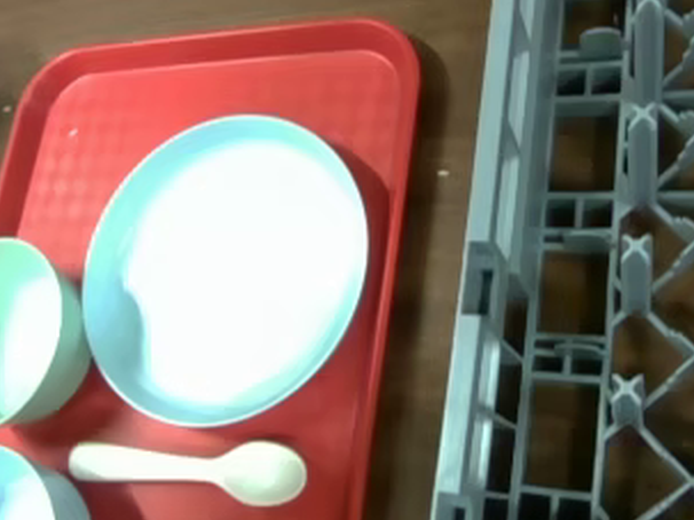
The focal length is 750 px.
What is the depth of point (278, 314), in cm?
42.0
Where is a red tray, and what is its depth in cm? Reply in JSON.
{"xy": [324, 76], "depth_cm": 45.2}
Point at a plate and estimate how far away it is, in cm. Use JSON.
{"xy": [227, 253], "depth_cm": 44.2}
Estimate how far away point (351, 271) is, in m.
0.401
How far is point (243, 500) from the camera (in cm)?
39.4
